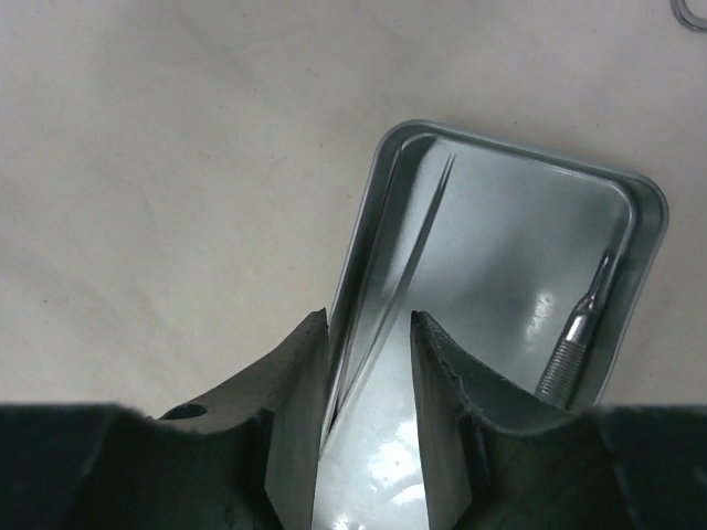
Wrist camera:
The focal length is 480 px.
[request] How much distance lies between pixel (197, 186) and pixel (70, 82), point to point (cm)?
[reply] 7.1
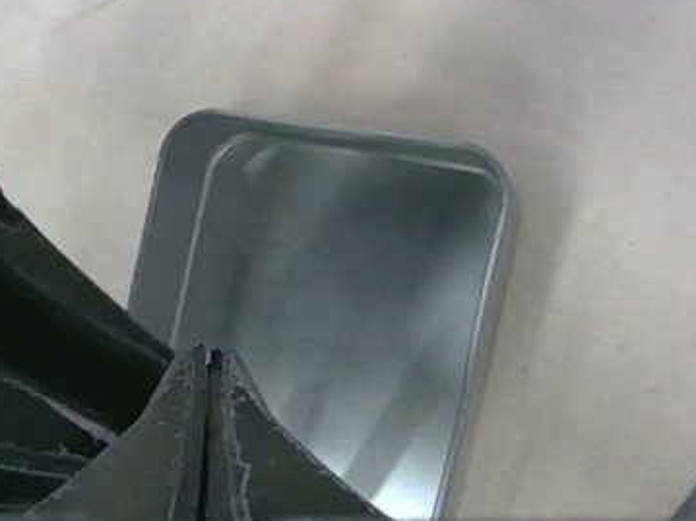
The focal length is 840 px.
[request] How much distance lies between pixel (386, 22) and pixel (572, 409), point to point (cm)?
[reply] 10.9
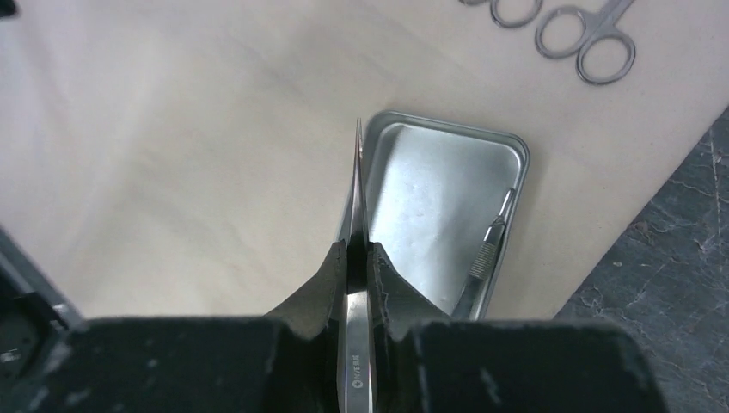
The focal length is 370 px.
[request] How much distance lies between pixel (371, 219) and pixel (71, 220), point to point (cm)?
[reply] 26.8
